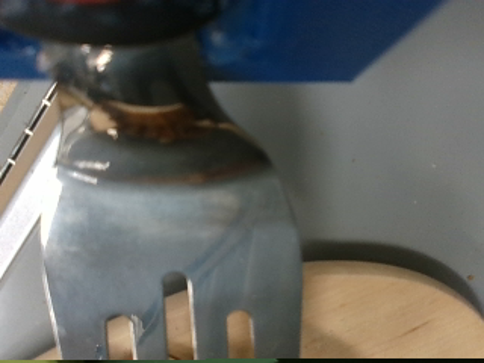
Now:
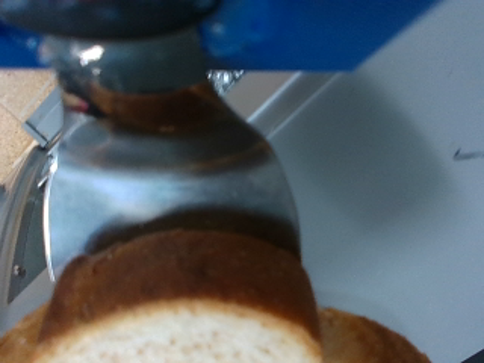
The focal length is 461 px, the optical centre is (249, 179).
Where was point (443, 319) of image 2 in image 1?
out of view
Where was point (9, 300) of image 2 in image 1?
out of view
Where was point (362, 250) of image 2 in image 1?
[393, 136]
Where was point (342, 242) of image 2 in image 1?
[361, 127]
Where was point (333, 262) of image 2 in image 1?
[355, 165]
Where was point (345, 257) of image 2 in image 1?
[371, 154]
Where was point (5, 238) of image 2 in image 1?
out of view
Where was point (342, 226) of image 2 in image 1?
[354, 98]
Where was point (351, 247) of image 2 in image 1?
[376, 133]
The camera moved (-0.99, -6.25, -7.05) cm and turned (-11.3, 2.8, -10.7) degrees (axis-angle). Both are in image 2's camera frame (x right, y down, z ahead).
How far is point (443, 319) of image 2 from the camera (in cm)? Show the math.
Match in image 1: out of view, so can't triangulate
Depth ≈ 23.1 cm
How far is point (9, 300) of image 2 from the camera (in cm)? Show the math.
Match in image 1: out of view, so can't triangulate
Depth ≈ 24.0 cm
